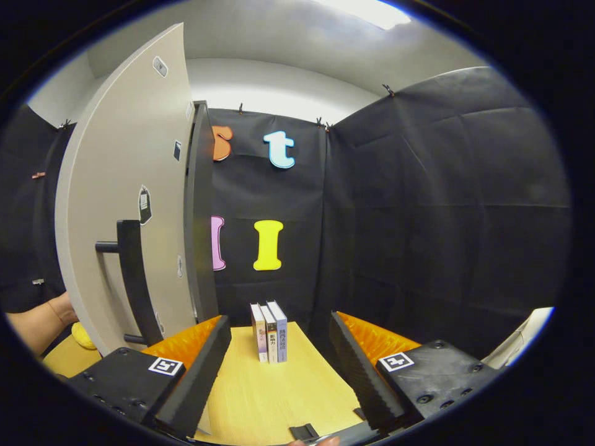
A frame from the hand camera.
1. Could you tell me how far apart pixel (248, 207) and pixel (240, 171) really are in centimeters? Tell me briefly.
About 23.0 cm.
2. Is the distance from the camera to pixel (187, 292) greater than the distance to pixel (248, 207)?
no
3. depth check: pixel (293, 190) beyond pixel (389, 131)?
yes
4. which one closer to camera, pixel (240, 171) or pixel (331, 173)? Tell me briefly.
Pixel (240, 171) is the nearer one.
